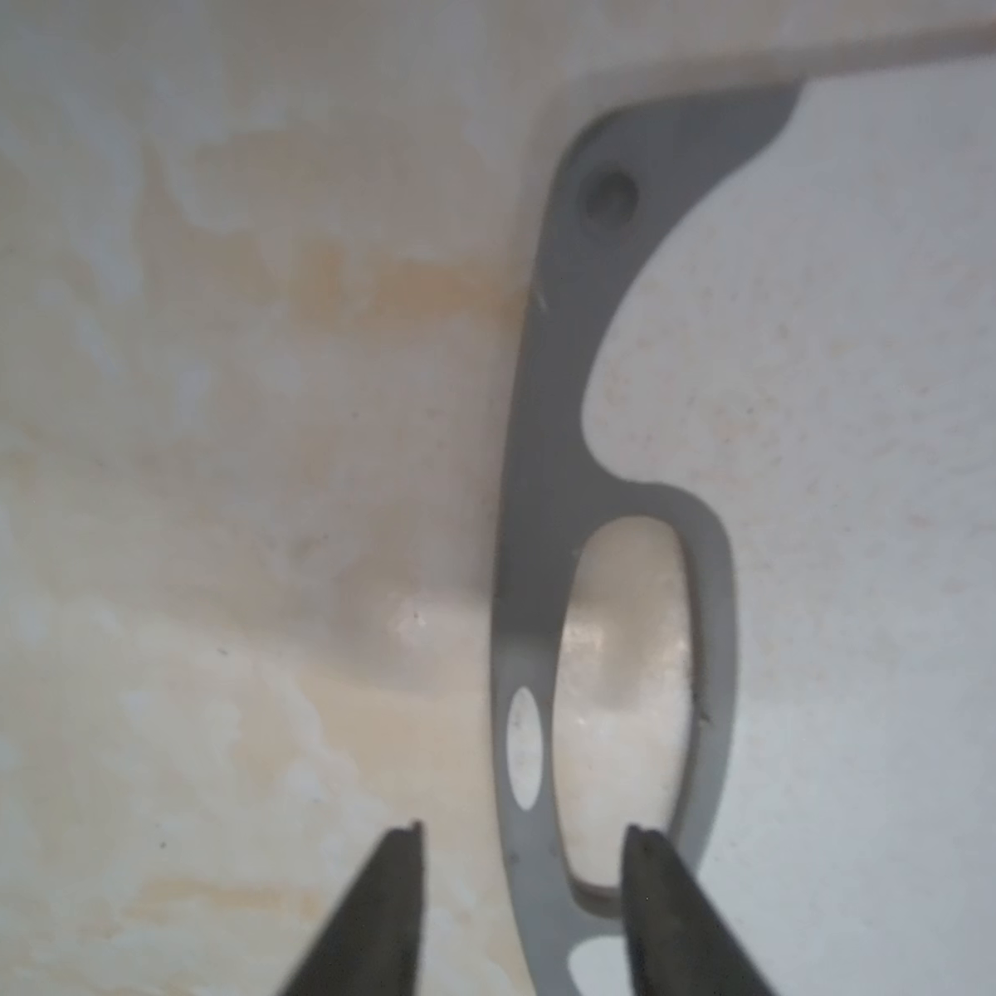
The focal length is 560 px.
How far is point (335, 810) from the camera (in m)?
0.122
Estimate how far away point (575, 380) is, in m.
0.083
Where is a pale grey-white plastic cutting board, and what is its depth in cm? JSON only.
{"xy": [944, 347], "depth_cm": 7.7}
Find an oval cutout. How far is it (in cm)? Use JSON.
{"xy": [622, 686], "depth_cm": 10.3}
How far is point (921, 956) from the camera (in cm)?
12.4
